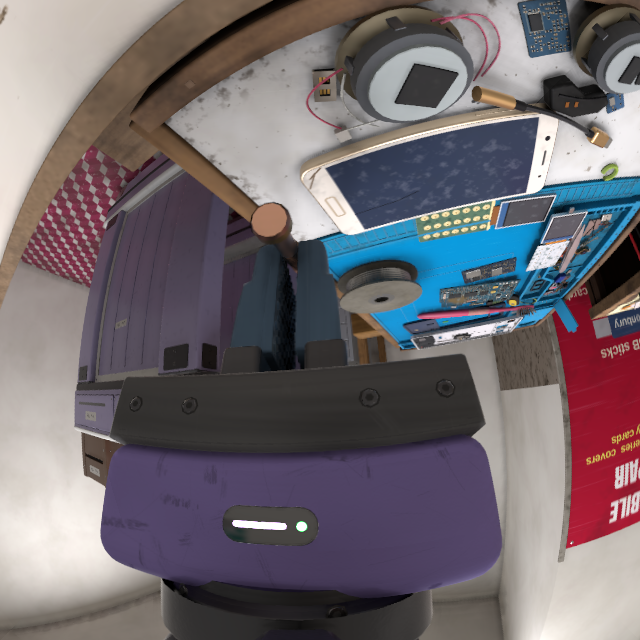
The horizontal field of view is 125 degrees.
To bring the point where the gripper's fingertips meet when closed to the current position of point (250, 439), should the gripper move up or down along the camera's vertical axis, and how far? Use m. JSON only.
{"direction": "down", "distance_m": 0.046}

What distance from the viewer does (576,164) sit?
11.8 cm

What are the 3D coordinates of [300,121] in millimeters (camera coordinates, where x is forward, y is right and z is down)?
(111, -9, -89)

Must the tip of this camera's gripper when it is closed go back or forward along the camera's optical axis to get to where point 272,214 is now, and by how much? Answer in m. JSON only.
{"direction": "back", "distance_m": 0.053}

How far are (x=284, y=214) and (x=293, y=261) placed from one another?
0.132 feet

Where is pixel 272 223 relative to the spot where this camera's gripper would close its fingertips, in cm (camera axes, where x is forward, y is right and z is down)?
(-5.3, -0.3, -0.7)

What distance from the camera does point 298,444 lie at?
0.058 meters

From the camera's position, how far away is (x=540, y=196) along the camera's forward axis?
148mm

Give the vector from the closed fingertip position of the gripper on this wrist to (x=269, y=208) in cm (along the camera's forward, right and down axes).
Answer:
(-5.2, -0.4, -1.1)

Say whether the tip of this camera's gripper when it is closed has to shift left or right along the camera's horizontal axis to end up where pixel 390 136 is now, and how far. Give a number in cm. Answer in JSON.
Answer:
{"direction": "right", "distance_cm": 4.3}

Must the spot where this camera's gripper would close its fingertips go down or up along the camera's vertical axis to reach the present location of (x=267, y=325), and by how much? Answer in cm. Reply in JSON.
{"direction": "down", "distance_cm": 2.1}

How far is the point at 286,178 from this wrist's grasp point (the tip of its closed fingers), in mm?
61

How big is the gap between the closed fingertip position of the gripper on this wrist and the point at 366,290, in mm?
126

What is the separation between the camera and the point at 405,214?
17.1 centimetres

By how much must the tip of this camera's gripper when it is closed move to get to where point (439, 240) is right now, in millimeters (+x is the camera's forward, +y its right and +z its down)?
(82, 103, -42)

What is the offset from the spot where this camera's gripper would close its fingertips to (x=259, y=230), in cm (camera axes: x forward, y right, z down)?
(-5.2, -0.7, -0.5)

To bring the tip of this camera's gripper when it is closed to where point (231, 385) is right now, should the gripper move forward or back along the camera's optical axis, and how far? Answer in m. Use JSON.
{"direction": "back", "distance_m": 0.061}

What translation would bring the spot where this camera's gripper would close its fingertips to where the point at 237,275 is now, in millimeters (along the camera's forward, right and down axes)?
(1081, -342, -170)
